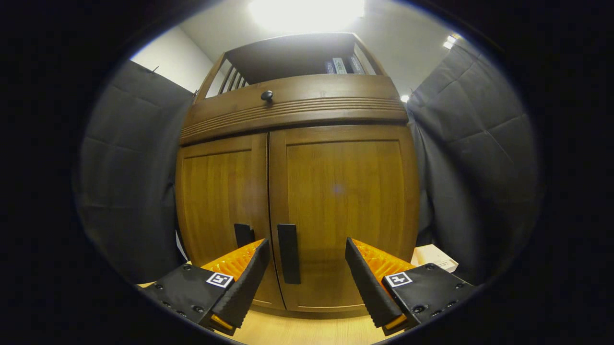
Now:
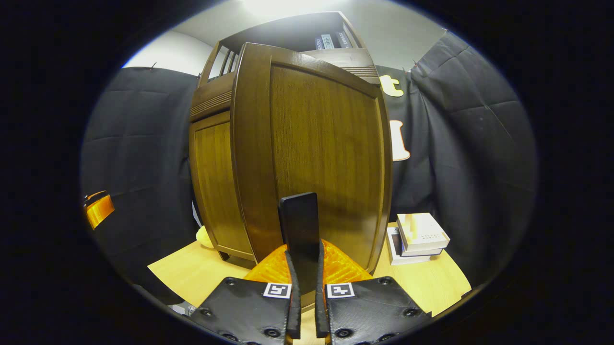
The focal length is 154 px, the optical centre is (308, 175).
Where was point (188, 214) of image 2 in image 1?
[171, 244]
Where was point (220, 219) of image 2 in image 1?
hidden
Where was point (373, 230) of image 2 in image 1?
hidden
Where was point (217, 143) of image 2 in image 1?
[209, 178]
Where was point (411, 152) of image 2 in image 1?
hidden
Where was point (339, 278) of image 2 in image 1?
on the gripper
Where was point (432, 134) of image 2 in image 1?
[429, 166]
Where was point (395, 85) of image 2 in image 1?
hidden
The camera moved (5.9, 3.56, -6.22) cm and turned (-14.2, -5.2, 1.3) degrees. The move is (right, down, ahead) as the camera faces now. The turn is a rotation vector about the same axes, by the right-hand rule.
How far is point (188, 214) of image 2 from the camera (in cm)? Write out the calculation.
Match in image 1: (171, 244)
Lens distortion: too large to triangulate
Depth ≈ 85.9 cm
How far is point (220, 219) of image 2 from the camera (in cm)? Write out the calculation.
Match in image 1: hidden, so can't triangulate
Depth ≈ 40.6 cm
